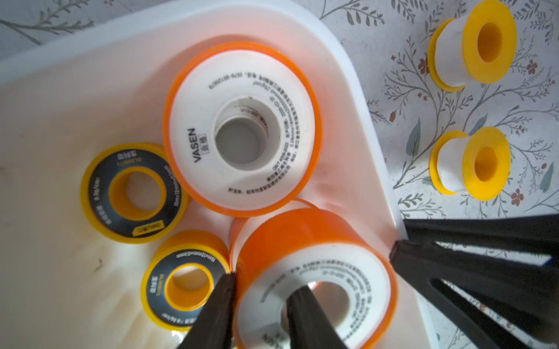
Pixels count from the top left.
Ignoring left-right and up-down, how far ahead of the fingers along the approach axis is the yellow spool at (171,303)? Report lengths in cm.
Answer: 1.1 cm
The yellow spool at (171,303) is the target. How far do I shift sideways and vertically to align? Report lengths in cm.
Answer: 5.8 cm left, then 3.3 cm down
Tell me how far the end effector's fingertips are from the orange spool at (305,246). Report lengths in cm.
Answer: 3.9 cm
